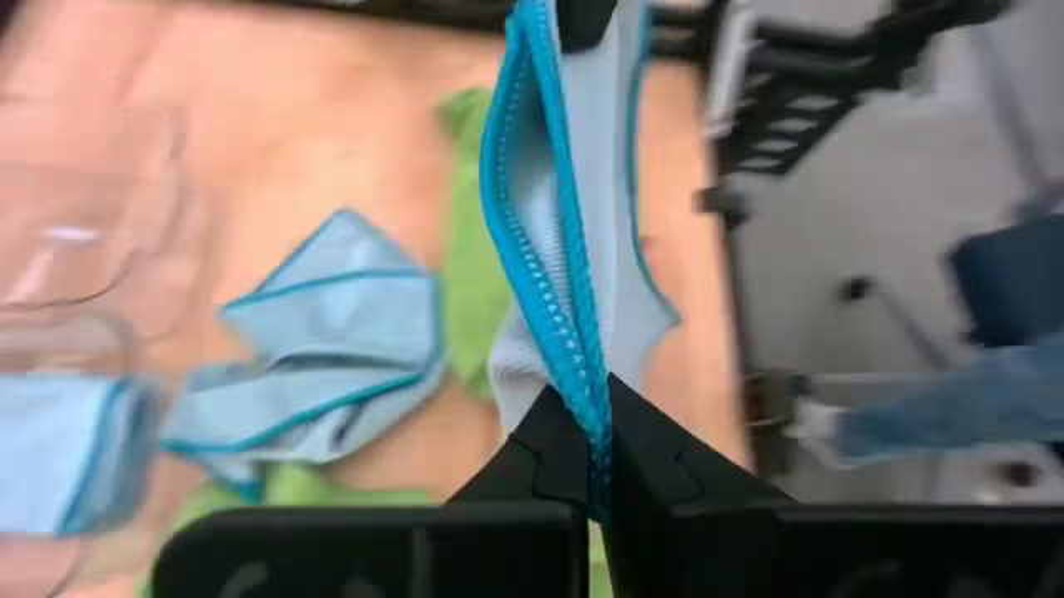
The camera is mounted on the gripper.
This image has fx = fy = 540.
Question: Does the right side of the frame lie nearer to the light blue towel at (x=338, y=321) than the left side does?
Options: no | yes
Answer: no

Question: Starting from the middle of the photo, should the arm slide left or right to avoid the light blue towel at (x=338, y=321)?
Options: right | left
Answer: right

